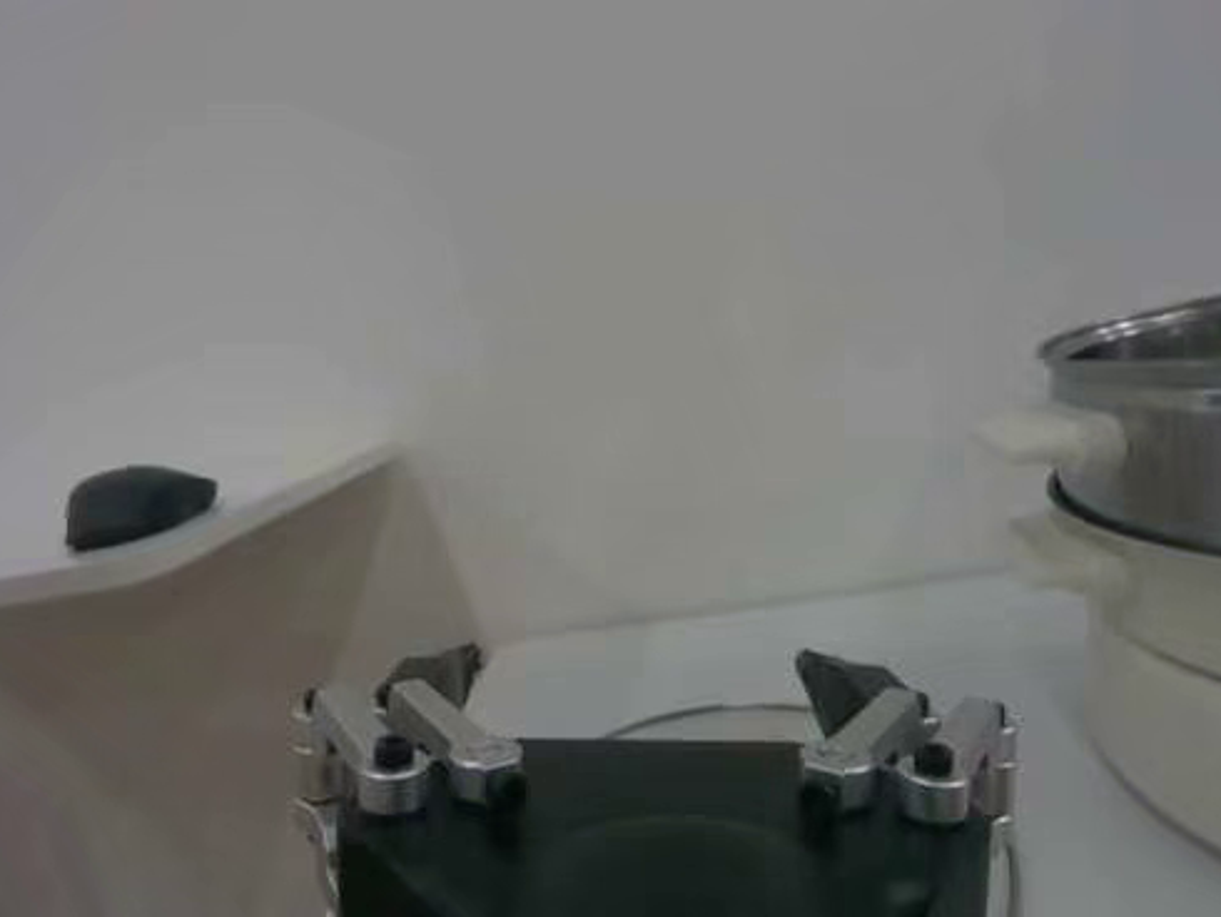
If you measured from the camera, would the cream handle at pixel (1062, 561) or the mouse be closer?
=> the cream handle
Length of the mouse?
=> 9.2 cm
